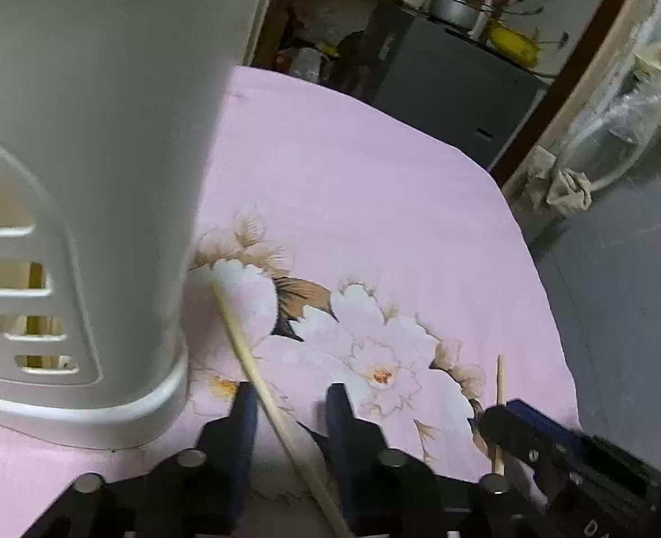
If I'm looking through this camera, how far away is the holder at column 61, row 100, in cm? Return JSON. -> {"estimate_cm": 2.8}
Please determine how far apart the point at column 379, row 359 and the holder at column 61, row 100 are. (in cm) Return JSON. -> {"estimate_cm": 15.5}
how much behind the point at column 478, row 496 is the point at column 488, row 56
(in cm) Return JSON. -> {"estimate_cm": 75.7}
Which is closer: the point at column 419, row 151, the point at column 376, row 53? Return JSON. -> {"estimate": "point at column 419, row 151"}
